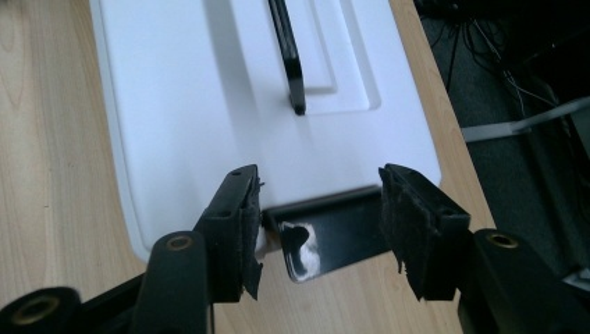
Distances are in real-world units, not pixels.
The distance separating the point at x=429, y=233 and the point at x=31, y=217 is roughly 11.0 in.
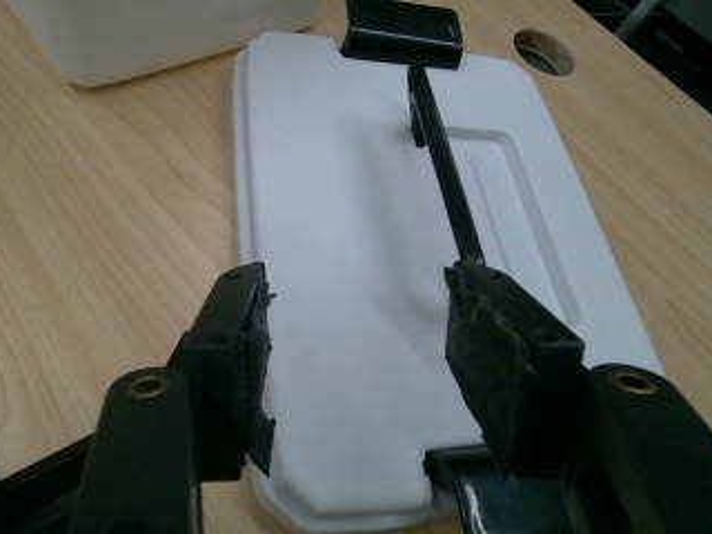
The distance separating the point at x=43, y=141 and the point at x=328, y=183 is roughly 5.3 in.
